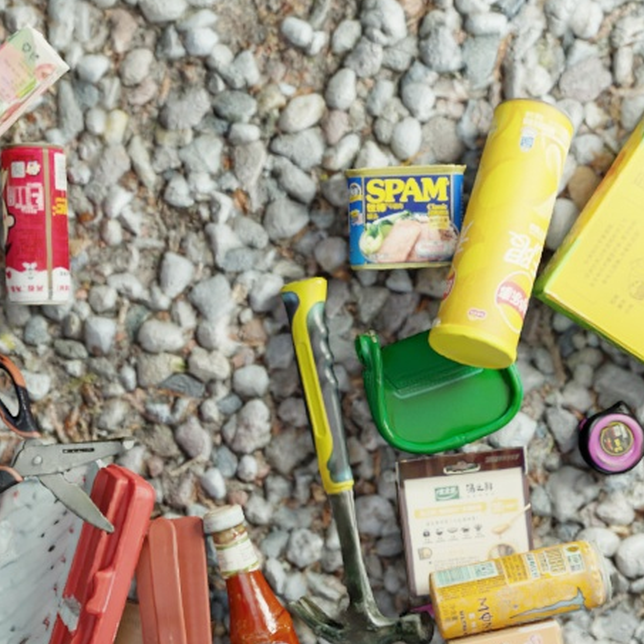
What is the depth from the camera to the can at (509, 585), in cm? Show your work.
Edge pixels: (433, 608), (606, 569)
True size parallel to the image plane ≈ 14.9 cm
Apparent size = √((606 - 433)² + (608 - 569)²) = 177 px
Focal length ≈ 1300 px
Depth = focal length × true size / apparent size = 1300 × 14.9 / 177 = 109.4 cm
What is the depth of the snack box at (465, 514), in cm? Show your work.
Edge pixels: (426, 456), (426, 598)
True size parallel to the image plane ≈ 12.4 cm
Apparent size = 598 - 456 = 142 px
Depth = focal length × true size / apparent size = 1300 × 12.4 / 142 = 113.5 cm
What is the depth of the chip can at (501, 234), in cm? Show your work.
Edge pixels: (538, 101), (467, 366)
True size parallel to the image plane ≈ 22.4 cm
Apparent size = √((538 - 467)² + (366 - 101)²) = 274 px
Depth = focal length × true size / apparent size = 1300 × 22.4 / 274 = 106.3 cm
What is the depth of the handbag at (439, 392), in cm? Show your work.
Edge pixels: (365, 392), (523, 393)
True size parallel to the image plane ≈ 13.5 cm
Apparent size = √((523 - 365)² + (393 - 392)²) = 158 px
Depth = focal length × true size / apparent size = 1300 × 13.5 / 158 = 111.1 cm
